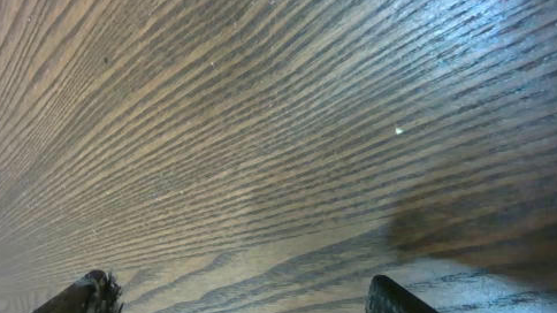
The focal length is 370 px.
### What's the additional depth of the point at (127, 131) compared with the point at (540, 17)? Give it in cm.
8.9

### depth check: the point at (320, 242) vs the point at (406, 38), which is farther
point at (320, 242)

### How far away from the viewer does the point at (106, 256) sit? Give it in cm.
22.1

### Let me check the distance from the point at (540, 17) to the point at (554, 65). Give it in cm.
1.0

### Which object has the greater depth, the point at (251, 213) or the point at (554, 65)?
point at (251, 213)

